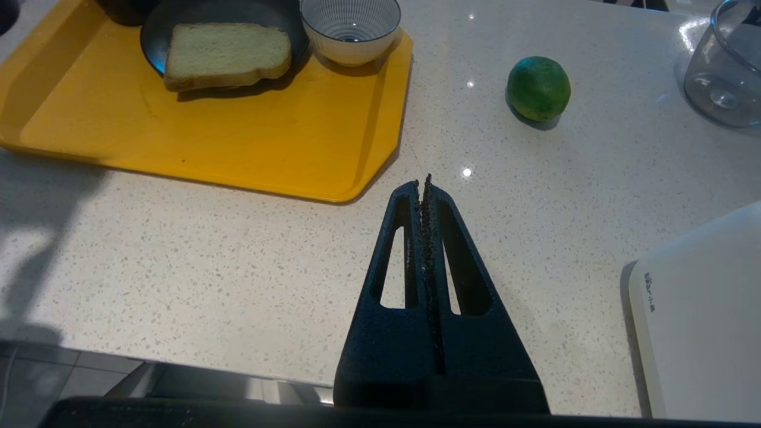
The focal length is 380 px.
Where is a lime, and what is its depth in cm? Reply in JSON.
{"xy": [537, 82], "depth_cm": 42.1}
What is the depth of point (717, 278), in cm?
26.5
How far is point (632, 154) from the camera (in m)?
0.454
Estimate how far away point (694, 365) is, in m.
0.274
